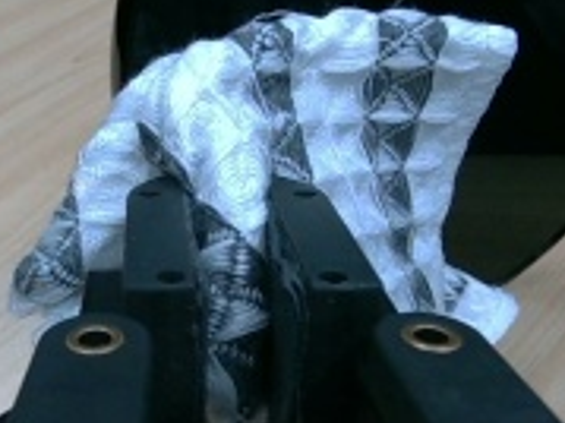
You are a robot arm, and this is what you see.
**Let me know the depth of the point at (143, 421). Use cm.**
5.9 cm

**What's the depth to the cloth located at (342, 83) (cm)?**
12.4 cm

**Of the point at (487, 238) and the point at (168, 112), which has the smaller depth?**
the point at (168, 112)

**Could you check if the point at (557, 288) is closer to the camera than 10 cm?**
no

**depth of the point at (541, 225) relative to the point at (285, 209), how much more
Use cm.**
16.9 cm

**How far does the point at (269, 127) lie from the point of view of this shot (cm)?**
11.8 cm

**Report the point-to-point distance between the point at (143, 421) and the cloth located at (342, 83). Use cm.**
8.0 cm

